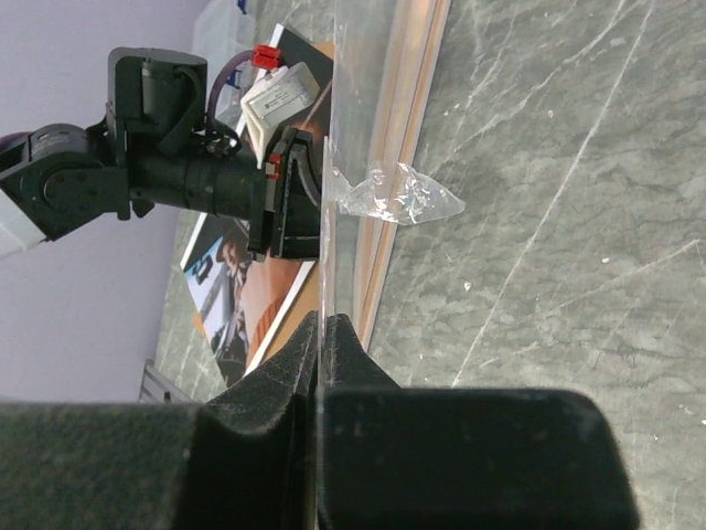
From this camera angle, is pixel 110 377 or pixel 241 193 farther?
pixel 110 377

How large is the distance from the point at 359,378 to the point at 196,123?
0.329m

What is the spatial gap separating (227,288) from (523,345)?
432 millimetres

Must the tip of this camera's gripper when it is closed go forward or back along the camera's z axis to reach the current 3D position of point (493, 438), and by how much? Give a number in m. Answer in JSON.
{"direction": "back", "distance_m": 0.117}

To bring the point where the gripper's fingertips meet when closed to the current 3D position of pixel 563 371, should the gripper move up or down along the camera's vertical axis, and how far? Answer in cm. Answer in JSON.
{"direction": "down", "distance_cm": 4.7}

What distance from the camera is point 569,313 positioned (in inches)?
11.63

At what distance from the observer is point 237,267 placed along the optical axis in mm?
631

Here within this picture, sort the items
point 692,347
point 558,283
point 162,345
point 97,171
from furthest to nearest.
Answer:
point 162,345 > point 97,171 > point 558,283 > point 692,347

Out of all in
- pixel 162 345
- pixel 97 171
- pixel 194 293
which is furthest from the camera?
pixel 162 345

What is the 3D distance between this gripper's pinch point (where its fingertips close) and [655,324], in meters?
0.204

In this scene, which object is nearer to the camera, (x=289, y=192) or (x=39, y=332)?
(x=289, y=192)

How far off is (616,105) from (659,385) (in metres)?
0.166

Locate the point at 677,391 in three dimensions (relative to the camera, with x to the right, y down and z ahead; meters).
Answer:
(0.168, 0.065, 0.248)

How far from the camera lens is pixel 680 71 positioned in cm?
26.7

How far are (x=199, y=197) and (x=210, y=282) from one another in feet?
1.069

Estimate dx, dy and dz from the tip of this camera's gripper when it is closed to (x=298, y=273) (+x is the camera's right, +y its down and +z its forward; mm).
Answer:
(-52, -9, 367)

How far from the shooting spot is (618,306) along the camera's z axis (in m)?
0.275

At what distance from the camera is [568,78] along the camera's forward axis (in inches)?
12.50

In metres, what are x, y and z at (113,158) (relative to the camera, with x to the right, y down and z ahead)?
(-0.182, -0.080, 0.357)

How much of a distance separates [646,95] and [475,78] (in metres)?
0.132

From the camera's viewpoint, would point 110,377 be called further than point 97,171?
Yes

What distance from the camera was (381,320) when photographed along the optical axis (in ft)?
1.375

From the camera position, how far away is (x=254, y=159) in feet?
1.243

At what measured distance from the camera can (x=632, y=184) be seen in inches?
10.95

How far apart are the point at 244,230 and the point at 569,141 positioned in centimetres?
42.8

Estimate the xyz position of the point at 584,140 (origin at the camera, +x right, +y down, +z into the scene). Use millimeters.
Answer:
(147, -79, 304)

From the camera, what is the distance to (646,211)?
27.1cm
